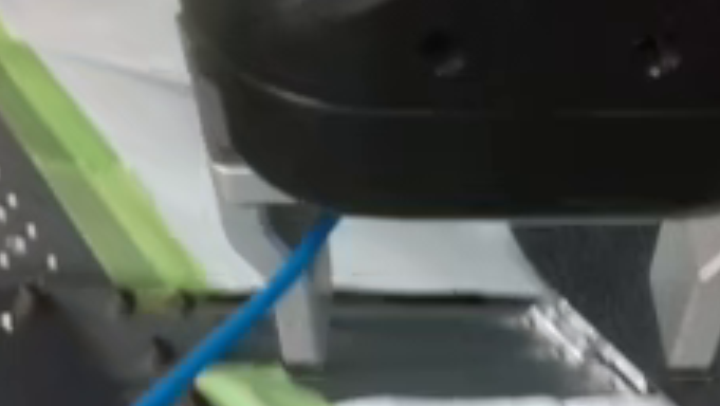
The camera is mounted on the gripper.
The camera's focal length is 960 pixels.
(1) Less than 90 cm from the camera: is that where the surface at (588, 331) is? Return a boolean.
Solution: True
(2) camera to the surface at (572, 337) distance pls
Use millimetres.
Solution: 631 mm
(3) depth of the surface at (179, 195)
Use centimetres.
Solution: 50.1 cm
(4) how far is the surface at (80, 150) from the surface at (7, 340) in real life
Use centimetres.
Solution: 16.7 cm
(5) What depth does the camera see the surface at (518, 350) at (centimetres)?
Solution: 57.3 cm
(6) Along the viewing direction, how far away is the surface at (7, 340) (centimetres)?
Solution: 33.5 cm
